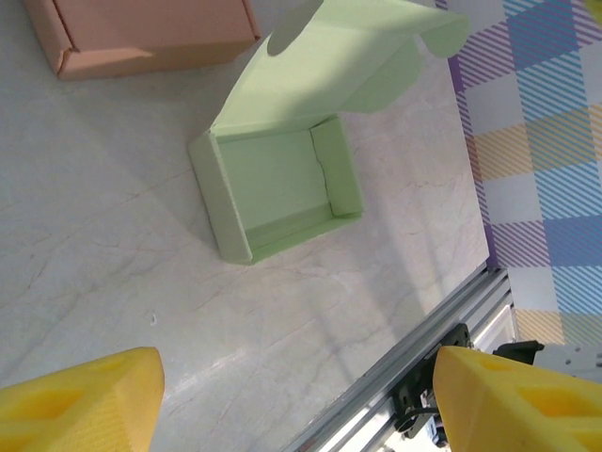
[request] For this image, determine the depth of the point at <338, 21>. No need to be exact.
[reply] 21 centimetres.
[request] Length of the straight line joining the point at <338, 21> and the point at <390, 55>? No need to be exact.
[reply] 10 centimetres.
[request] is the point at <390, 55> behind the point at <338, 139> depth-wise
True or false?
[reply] False.
